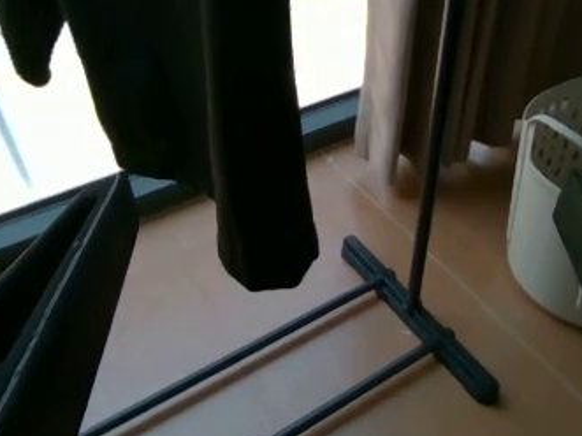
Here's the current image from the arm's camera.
Depth check: is the surface at [363, 204] in front of the surface at [544, 377] from the camera's point of view? True or false?
False
I want to know how far the surface at [517, 435] is from the camera. Tell me briefly.
The depth of the surface at [517, 435] is 33.3 inches.
Can you tell me whether the surface at [473, 234] or the surface at [537, 319] is closer to the camera? Answer in a sentence.
Of the surface at [473, 234] and the surface at [537, 319], the shallower in depth is the surface at [537, 319].
Compute the norm of the vector from the surface at [531, 65] to the surface at [363, 204]. Answer in a sentence.
The segment joining the surface at [531, 65] and the surface at [363, 204] has a length of 19.2 inches.
Tell me if the surface at [531, 65] is beyond 30 inches from the camera. True or false?
True
Does the surface at [261, 350] sit beyond the 20 inches mark from the camera? True or false?
True
